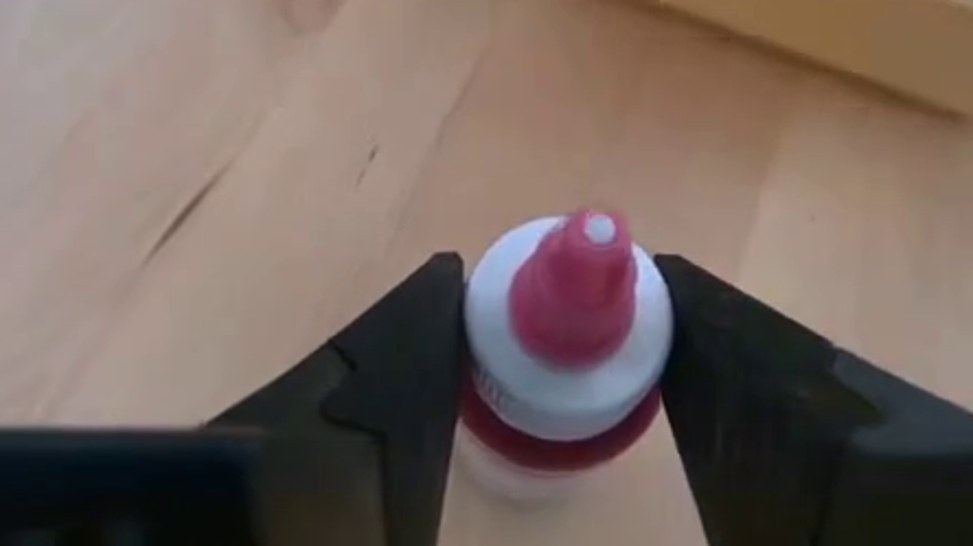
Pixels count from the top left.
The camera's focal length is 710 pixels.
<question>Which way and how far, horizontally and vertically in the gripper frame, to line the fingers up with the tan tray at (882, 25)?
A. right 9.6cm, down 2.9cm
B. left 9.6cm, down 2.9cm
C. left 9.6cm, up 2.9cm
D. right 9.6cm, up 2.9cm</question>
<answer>D</answer>
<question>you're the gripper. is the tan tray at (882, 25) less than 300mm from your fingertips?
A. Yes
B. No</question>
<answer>A</answer>
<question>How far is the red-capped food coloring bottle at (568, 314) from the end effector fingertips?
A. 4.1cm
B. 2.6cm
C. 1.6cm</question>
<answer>B</answer>
